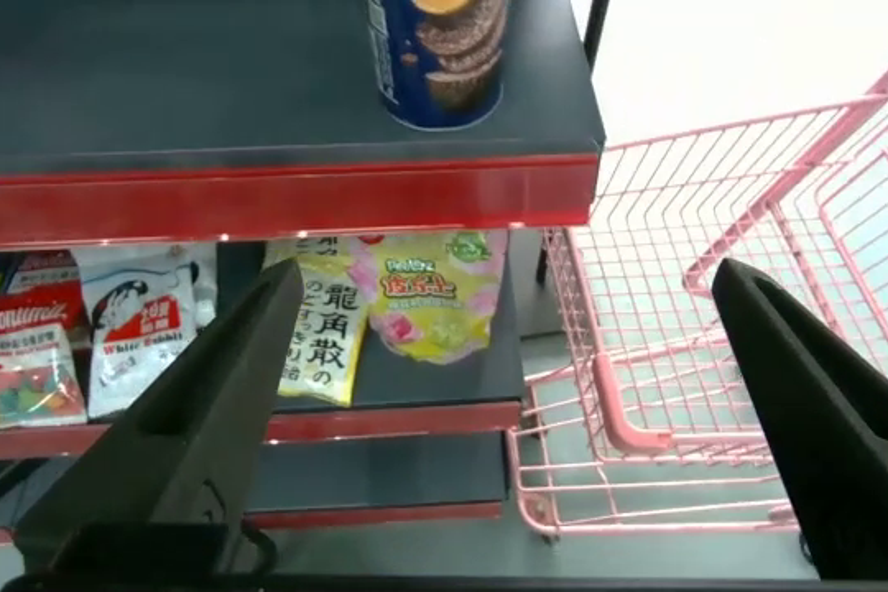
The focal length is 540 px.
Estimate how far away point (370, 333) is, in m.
0.677
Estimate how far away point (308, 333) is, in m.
0.650
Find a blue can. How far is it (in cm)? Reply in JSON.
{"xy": [434, 35], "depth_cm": 22.1}
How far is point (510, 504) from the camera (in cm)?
104.6
